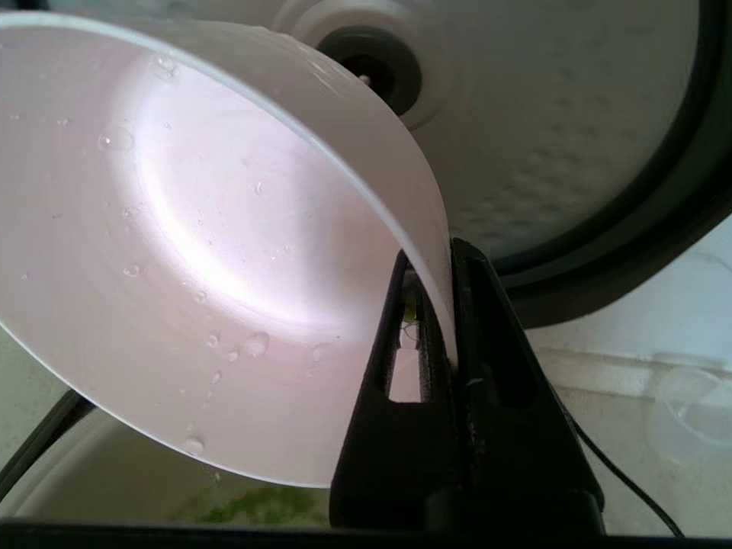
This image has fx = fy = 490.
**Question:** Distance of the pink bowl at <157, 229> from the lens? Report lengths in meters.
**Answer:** Around 0.172m.

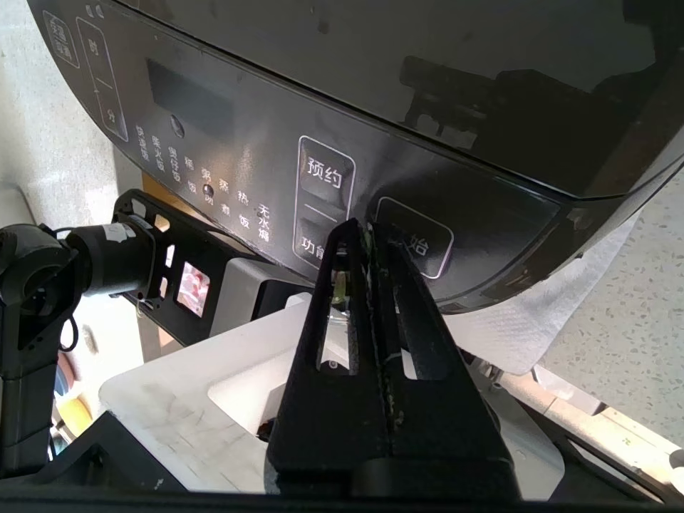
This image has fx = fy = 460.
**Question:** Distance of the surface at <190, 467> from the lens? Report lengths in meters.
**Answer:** Around 0.237m.

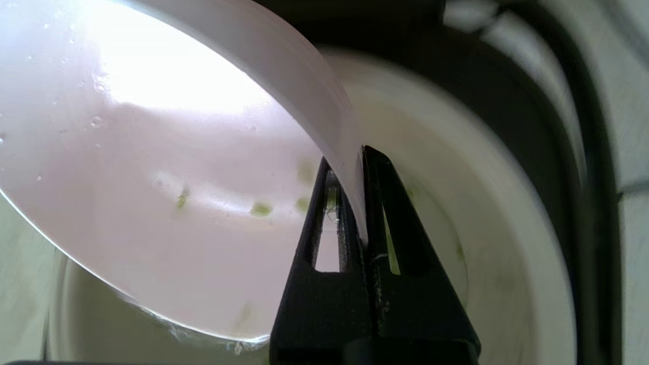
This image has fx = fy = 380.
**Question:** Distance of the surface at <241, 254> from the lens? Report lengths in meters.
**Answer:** Around 0.160m.

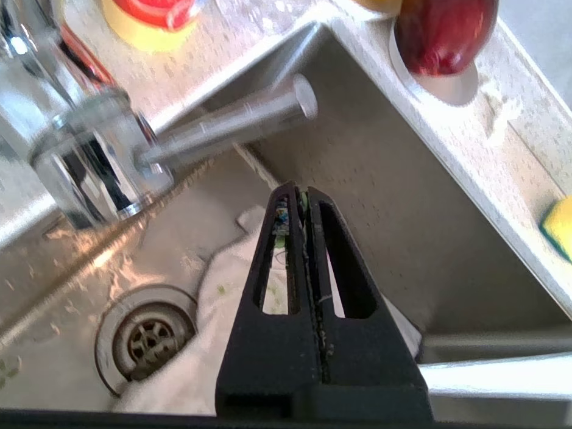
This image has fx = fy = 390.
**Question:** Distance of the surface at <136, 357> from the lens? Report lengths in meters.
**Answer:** Around 0.427m.

